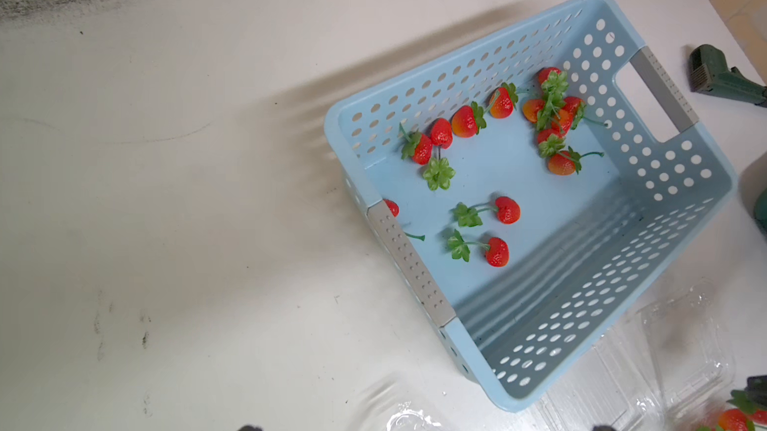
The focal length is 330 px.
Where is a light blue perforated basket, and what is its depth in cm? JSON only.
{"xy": [608, 222], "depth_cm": 34.3}
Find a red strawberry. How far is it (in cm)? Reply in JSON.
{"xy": [440, 132], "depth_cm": 29.8}
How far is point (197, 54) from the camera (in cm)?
28.1
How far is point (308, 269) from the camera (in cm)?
26.2
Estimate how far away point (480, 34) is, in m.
0.364
